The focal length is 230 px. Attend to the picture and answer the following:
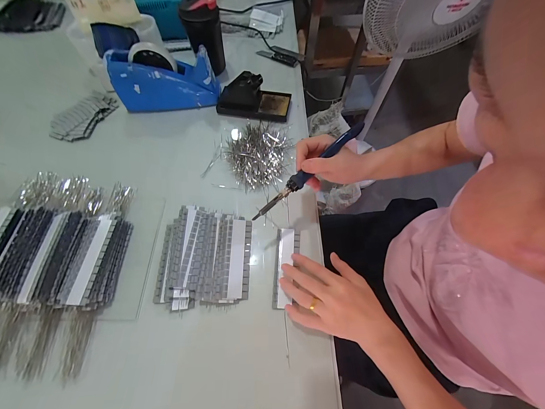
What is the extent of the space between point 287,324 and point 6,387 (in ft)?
1.251

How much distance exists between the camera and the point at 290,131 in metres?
0.508

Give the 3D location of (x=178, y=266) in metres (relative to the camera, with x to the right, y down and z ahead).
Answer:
(-0.142, 0.095, 0.353)

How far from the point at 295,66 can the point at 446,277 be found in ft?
1.894

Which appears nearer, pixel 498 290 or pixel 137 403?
pixel 498 290

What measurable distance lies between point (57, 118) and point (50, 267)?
0.378 m

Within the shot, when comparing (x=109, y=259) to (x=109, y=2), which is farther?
(x=109, y=2)

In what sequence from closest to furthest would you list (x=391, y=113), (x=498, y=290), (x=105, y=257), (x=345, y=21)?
(x=498, y=290), (x=105, y=257), (x=345, y=21), (x=391, y=113)

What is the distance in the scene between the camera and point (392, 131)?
167.6cm

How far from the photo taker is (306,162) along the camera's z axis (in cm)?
32.4

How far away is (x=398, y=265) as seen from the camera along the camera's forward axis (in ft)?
1.345

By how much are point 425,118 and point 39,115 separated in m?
2.068

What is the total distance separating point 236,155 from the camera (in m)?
0.459

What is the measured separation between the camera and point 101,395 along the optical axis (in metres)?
0.305

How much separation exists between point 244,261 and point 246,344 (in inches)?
4.62

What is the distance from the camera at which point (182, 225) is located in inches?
15.12

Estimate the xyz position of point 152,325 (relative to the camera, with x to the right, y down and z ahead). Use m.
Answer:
(-0.176, 0.178, 0.341)

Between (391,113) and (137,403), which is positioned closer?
(137,403)

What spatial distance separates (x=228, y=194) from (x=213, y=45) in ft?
1.215

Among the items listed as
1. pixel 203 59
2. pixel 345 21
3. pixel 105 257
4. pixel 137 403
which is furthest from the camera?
pixel 345 21

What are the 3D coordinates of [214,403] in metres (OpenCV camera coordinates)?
(-0.074, 0.254, 0.298)

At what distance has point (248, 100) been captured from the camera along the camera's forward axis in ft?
1.664

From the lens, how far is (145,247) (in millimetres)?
393
